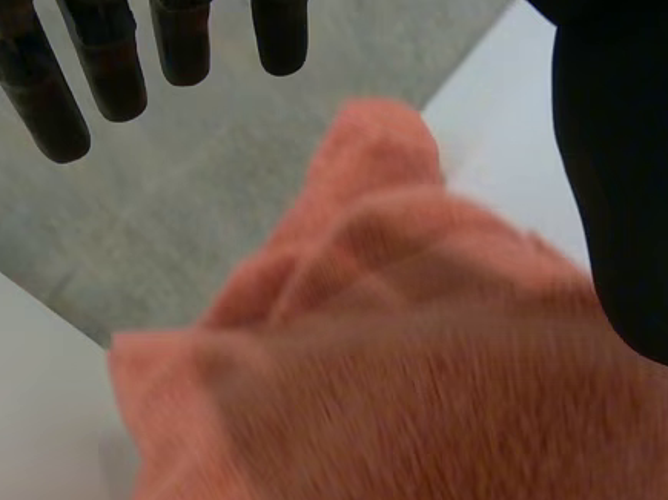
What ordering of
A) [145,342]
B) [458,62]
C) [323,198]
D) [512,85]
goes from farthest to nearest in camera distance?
[458,62]
[512,85]
[323,198]
[145,342]

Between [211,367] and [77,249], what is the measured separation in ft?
1.05

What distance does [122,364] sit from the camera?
0.856ft

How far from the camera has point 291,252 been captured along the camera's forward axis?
0.26 metres

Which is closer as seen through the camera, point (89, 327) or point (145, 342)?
point (145, 342)

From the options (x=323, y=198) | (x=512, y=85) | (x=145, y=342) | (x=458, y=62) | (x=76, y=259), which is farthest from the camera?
(x=458, y=62)

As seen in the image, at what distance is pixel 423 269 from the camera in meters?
0.20

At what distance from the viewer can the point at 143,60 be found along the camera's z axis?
473 millimetres

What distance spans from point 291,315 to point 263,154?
1.004 feet

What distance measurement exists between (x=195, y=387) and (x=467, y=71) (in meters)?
0.41

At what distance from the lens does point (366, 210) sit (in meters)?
0.23

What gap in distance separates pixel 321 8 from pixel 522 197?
31.3cm

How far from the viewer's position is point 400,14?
53.4 cm

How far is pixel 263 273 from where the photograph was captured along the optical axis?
0.860ft

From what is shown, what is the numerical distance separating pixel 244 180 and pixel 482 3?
0.27 metres

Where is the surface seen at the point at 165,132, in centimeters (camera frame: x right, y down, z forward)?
(-13.6, -9.4, 48.4)

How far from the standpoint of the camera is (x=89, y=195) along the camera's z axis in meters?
0.47

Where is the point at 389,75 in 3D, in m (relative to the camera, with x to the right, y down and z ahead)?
(0.047, -0.151, 0.536)

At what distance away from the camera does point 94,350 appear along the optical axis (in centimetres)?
45.9

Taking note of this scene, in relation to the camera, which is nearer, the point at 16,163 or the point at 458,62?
the point at 16,163

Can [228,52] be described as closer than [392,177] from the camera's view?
No

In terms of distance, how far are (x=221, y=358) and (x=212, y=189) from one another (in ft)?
1.05

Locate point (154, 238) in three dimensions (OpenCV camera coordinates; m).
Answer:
(-0.148, -0.009, 0.489)
